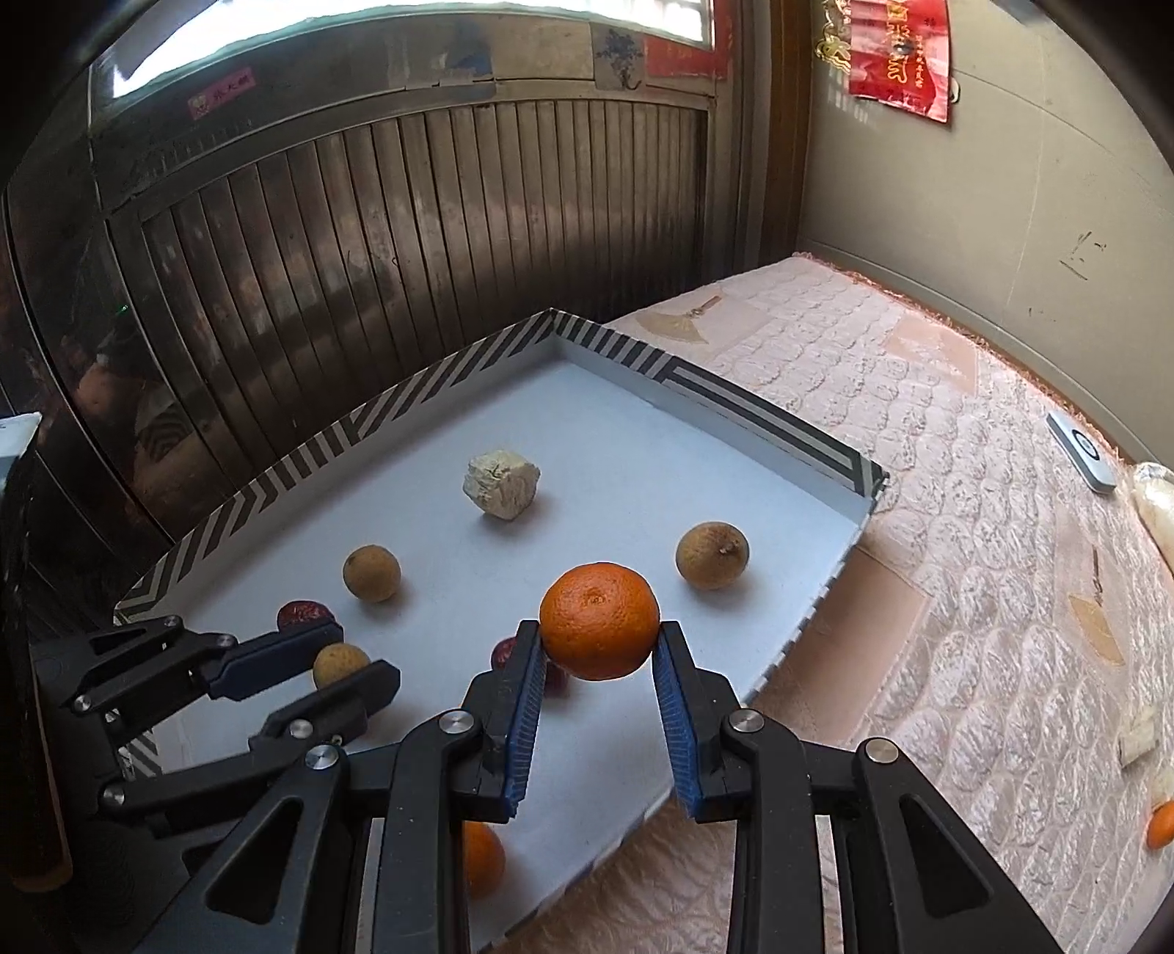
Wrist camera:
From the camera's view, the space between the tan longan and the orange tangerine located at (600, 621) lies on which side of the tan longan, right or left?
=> right
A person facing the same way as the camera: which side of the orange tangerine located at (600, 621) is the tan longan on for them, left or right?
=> left
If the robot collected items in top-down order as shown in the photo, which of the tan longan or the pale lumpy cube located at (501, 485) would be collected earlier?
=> the pale lumpy cube
